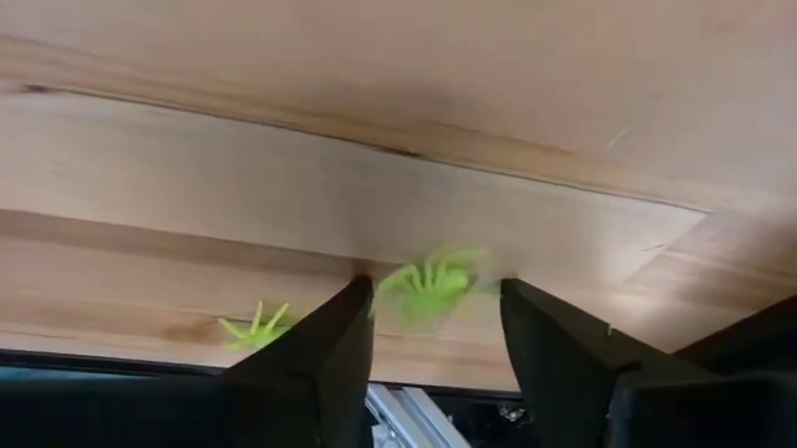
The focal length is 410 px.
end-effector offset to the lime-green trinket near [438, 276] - 0.1 inches left, then 0.3 inches up, then 0.1 inches back
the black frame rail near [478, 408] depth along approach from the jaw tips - 2.1 inches
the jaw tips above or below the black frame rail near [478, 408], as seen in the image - Above
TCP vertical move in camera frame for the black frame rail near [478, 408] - Down
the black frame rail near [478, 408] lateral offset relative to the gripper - 0.9 inches right
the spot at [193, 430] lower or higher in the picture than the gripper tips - Lower
